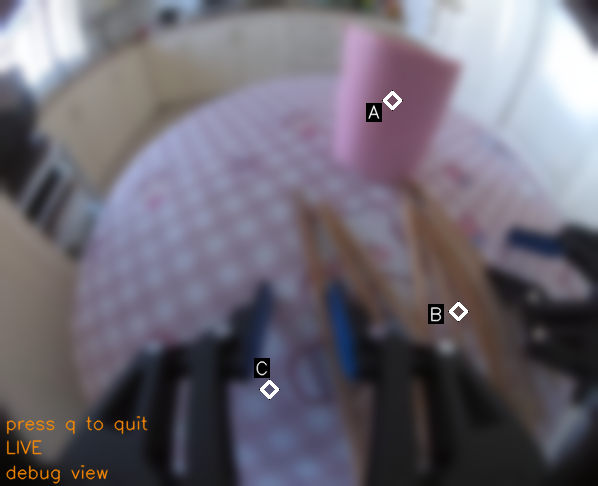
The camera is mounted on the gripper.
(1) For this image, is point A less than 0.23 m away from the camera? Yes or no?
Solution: yes
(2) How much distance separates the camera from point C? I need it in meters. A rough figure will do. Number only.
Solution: 0.10
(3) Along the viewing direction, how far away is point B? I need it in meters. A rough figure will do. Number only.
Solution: 0.12
